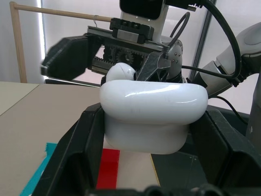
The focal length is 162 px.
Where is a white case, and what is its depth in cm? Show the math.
Pixel: (151, 117)
Edge pixels: (104, 111), (195, 121)
Apparent size = √((195 - 104)² + (121 - 111)²) = 92 px
Actual size ≈ 4.5 cm
Depth = focal length × actual size / apparent size = 162 × 4.5 / 92 = 7.9 cm
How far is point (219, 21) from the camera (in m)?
0.166
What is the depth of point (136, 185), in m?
0.289
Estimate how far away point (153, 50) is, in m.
0.153
